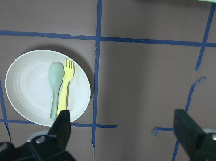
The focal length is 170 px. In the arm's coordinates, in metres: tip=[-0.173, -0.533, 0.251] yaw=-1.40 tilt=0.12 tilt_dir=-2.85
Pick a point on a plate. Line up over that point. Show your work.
Plate: pixel (27, 89)
Spot straight below the gripper: (114, 54)
Offset right in the picture: about -0.217 m
Offset up in the picture: about -0.083 m
Picture right, in the arm's axes = (cos(yaw), sin(yaw)) = (cos(-1.40), sin(-1.40)) = (0.170, -0.985)
Picture up, in the arm's axes = (-sin(yaw), cos(yaw)) = (0.985, 0.170)
Move = offset right * picture right + offset up * picture up = -0.217 * (0.170, -0.985) + (-0.083) * (0.985, 0.170) = (-0.119, 0.200) m
Target = tip + move = (-0.173, -0.533) + (-0.119, 0.200) = (-0.292, -0.333) m
Distance to move = sqrt((-0.119)^2 + 0.200^2) = 0.233 m
Already lined up (within 0.02 m)? 0.233 >= 0.02, so no
